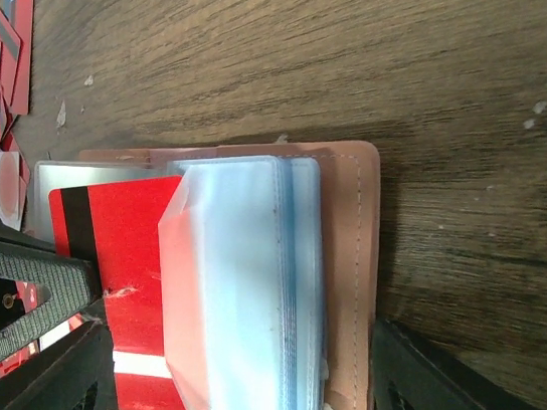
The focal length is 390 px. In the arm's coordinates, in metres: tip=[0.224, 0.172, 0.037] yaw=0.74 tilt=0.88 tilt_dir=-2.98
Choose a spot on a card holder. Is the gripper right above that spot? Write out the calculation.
Card holder: at (354, 264)
Spot straight below the gripper: (275, 333)
Gap right in the image ≈ 0.018 m
Gap up in the image ≈ 0.020 m
Image right, in the arm's axes = (cos(yaw), sin(yaw)) = (cos(0.74), sin(0.74)) = (0.738, 0.674)
Image up, in the arm's axes = (-sin(yaw), cos(yaw)) = (-0.674, 0.738)
Move = gap right · image right + gap up · image up = 0.018 · (0.738, 0.674) + 0.020 · (-0.674, 0.738) = (0.000, 0.027) m
New position = tip + move = (0.224, 0.172) + (0.000, 0.027) = (0.224, 0.199) m
Distance to move = √(0.000² + 0.027²) = 0.027 m
Lined up (within 0.02 m)? 0.027 ≥ 0.02, so no
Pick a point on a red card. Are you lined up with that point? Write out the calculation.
Red card: at (119, 253)
Spot straight below the gripper: (275, 333)
Gap right in the image ≈ -0.062 m
Gap up in the image ≈ 0.016 m
Image right, in the arm's axes = (cos(yaw), sin(yaw)) = (cos(0.74), sin(0.74)) = (0.738, 0.674)
Image up, in the arm's axes = (-sin(yaw), cos(yaw)) = (-0.674, 0.738)
Move = gap right · image right + gap up · image up = -0.062 · (0.738, 0.674) + 0.016 · (-0.674, 0.738) = (-0.057, -0.030) m
New position = tip + move = (0.224, 0.172) + (-0.057, -0.030) = (0.167, 0.142) m
Distance to move = √((-0.057)² + (-0.030)²) = 0.064 m
Lined up (within 0.02 m)? 0.064 ≥ 0.02, so no
